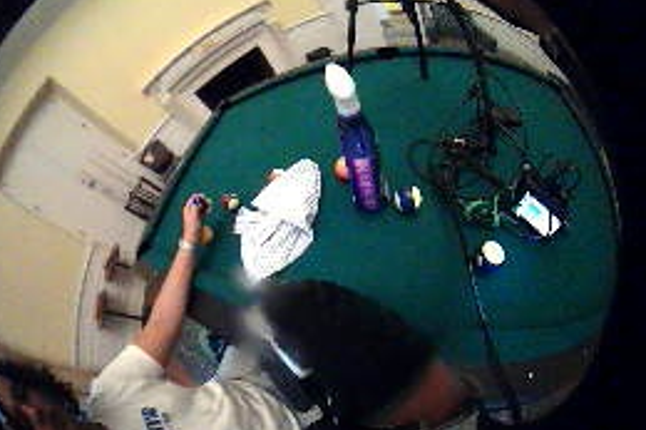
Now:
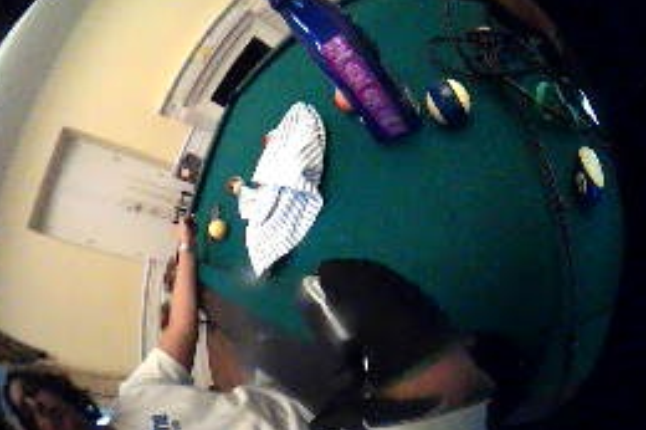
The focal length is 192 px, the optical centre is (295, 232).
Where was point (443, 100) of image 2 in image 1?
[404, 199]
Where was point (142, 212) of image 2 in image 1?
[96, 189]
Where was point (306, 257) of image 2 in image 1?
[295, 274]
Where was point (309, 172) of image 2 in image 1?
[309, 216]
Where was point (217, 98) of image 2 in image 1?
[203, 95]
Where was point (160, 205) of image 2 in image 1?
[115, 186]
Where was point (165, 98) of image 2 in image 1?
[153, 77]
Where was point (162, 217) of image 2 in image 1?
[114, 199]
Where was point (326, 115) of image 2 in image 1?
[324, 174]
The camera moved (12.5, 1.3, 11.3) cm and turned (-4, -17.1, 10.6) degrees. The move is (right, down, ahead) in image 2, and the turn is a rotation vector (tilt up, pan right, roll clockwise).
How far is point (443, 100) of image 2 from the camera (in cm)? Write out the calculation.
In image 1: (404, 199)
Lens distortion: too large to triangulate
Estimated depth ~ 15.0 cm
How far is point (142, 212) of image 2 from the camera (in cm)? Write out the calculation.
In image 1: (96, 189)
Lens distortion: too large to triangulate
Estimated depth ~ 233.7 cm
